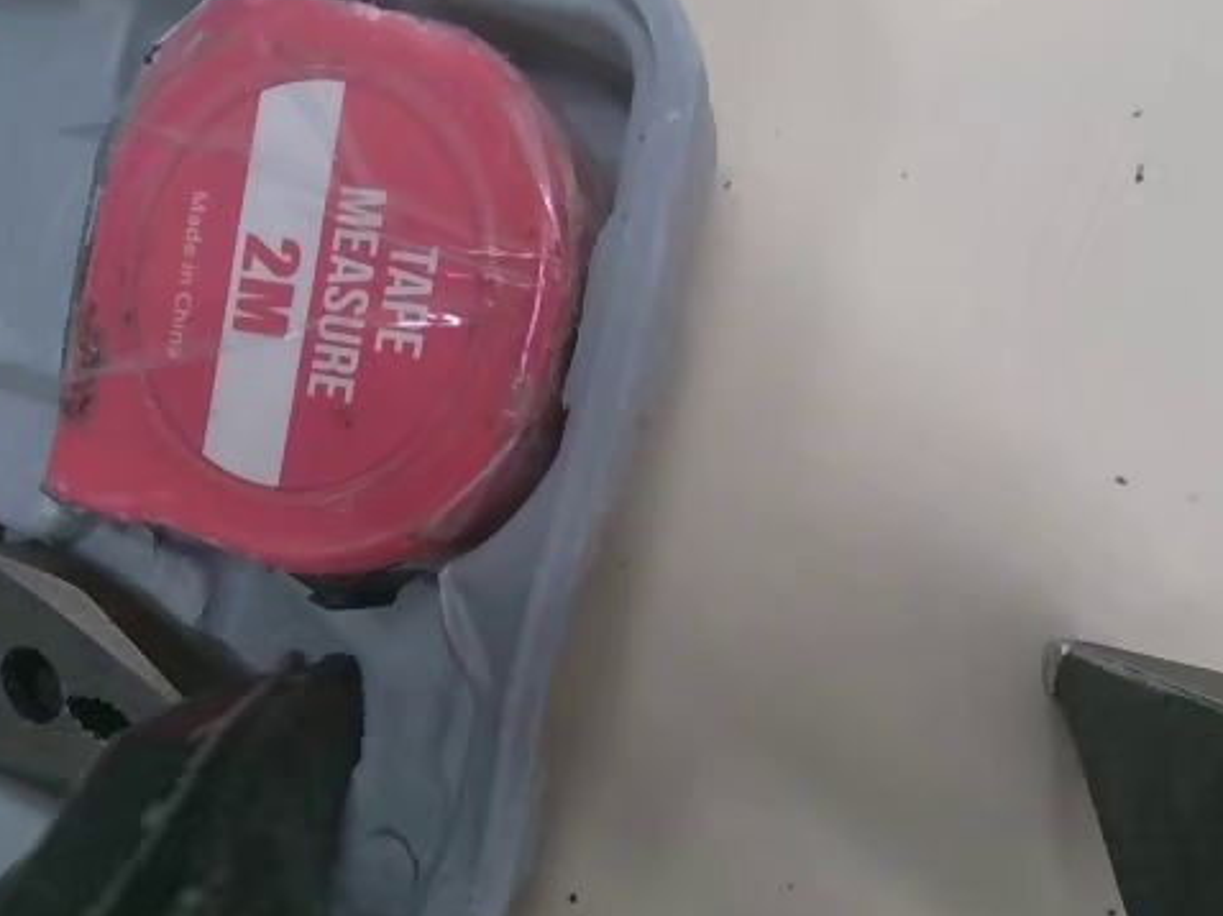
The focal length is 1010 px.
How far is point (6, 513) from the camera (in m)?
0.122
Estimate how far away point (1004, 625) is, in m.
0.099
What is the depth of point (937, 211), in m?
0.100
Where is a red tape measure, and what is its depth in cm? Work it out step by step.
Location: (339, 315)
Edges: (280, 569), (379, 9)
Size in the image = √((379 - 280)² + (569 - 9)²) = 569 px
True size ≈ 5.4 cm
Distance = focal length × true size / size in the image = 1010 × 5.4 / 569 = 9.6 cm
